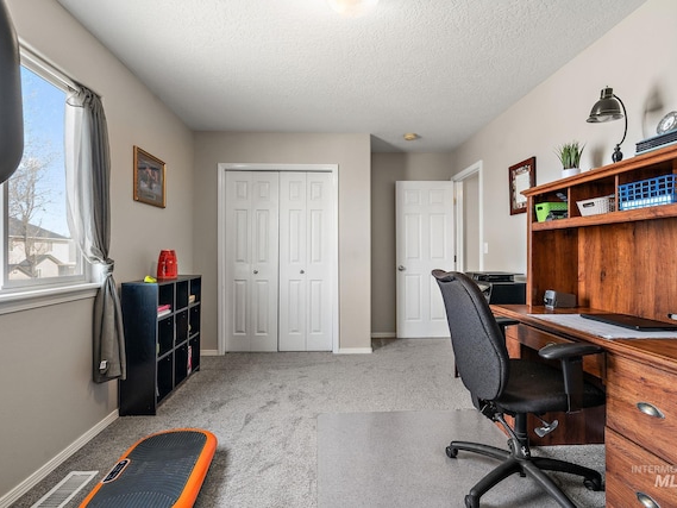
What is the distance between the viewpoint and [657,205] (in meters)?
1.49

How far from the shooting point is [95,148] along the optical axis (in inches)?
84.2

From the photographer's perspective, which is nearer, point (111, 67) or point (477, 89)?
point (111, 67)

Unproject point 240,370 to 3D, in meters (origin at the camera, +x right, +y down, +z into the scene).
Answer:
(-0.91, 1.09, 3.38)

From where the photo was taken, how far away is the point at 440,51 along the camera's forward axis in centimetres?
237

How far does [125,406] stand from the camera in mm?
2451

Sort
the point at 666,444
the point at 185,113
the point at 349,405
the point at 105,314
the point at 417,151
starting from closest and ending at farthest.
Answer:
the point at 666,444 → the point at 105,314 → the point at 349,405 → the point at 185,113 → the point at 417,151

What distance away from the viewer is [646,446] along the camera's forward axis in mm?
1257

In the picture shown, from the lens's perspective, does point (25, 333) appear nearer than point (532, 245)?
Yes

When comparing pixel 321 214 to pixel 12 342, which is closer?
pixel 12 342

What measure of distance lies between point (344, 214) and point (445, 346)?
6.18 feet

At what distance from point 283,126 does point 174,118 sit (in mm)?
1033

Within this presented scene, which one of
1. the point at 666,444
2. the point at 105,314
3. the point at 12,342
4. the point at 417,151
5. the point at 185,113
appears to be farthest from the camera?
the point at 417,151

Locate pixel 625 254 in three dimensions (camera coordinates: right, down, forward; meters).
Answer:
(1.53, 0.00, 1.95)

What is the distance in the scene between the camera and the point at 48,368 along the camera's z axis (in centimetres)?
183

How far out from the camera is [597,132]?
2267 millimetres

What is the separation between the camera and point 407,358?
12.2 ft

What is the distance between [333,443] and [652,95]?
101 inches

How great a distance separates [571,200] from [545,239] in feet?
1.11

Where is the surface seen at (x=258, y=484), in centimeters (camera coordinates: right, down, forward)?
(-39, 112, 175)

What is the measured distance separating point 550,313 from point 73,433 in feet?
9.01

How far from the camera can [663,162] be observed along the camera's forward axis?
1.54 metres

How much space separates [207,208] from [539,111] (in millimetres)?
3233
